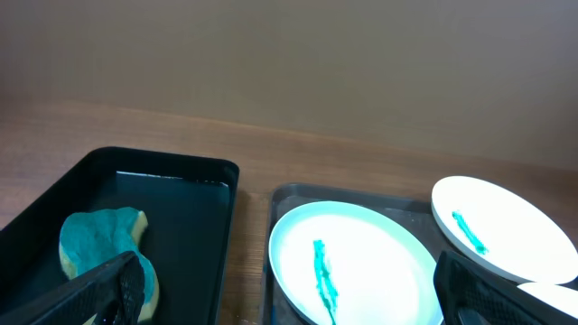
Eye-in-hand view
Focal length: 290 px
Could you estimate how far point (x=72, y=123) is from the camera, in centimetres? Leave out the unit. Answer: 49.0
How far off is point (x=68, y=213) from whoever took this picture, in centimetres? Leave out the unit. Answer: 31.5
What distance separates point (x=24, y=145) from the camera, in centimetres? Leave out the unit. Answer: 41.5
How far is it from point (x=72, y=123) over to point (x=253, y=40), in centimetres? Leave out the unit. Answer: 33.9
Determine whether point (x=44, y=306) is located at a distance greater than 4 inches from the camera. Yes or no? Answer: no
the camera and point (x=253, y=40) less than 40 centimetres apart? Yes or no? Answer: no
